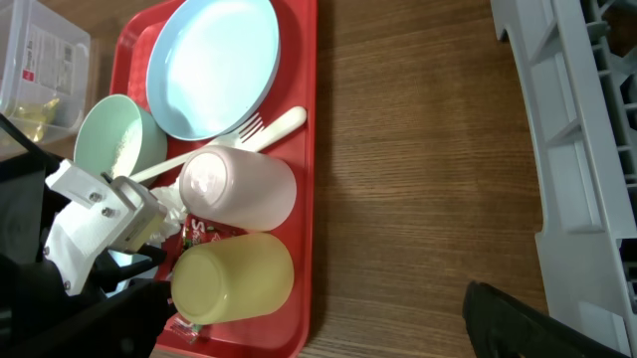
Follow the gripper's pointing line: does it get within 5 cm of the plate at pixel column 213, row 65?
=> no
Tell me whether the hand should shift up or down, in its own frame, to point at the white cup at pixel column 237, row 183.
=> Move the gripper down.
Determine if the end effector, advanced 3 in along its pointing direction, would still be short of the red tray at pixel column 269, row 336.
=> yes
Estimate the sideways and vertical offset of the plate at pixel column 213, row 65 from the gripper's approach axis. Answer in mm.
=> Go 121 mm left and 36 mm up.
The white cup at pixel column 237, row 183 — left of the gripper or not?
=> yes
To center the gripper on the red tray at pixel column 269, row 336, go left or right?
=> That's left.
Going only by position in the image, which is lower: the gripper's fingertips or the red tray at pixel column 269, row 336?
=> In the image, the red tray at pixel column 269, row 336 appears lower than the gripper's fingertips.
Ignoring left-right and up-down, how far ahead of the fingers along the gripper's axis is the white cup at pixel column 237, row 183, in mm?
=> Approx. 141 mm.
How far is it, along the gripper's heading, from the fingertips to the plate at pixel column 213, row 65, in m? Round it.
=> Around 0.32 m forward.
